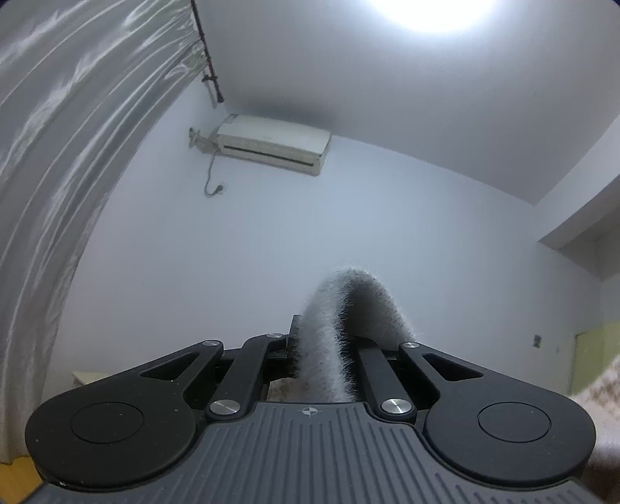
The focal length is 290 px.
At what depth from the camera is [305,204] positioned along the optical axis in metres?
1.746

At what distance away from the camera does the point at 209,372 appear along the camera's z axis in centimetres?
8.0

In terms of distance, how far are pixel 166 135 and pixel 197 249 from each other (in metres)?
0.713

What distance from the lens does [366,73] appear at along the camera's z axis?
4.458ft

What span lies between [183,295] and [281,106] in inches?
53.02

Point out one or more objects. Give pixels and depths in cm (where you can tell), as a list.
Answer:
- sweater (349, 310)
- grey curtain (78, 155): 86.1 cm
- air conditioner (271, 144): 172.0 cm

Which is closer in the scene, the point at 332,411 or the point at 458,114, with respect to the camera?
the point at 332,411

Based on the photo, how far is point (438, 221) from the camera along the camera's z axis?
1701 millimetres

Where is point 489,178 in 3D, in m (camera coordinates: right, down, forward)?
(1.261, -0.536, 1.749)

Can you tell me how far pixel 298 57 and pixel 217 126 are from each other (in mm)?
796

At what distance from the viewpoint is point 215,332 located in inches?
58.26

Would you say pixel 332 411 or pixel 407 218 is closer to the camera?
pixel 332 411

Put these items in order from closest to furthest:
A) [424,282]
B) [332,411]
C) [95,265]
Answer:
[332,411] < [95,265] < [424,282]

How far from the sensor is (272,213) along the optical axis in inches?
67.86

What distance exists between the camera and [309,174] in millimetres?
1818

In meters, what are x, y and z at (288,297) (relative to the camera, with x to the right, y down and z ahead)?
(-0.131, 0.234, 1.553)

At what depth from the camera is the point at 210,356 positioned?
8.4cm

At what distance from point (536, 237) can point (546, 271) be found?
0.261 meters
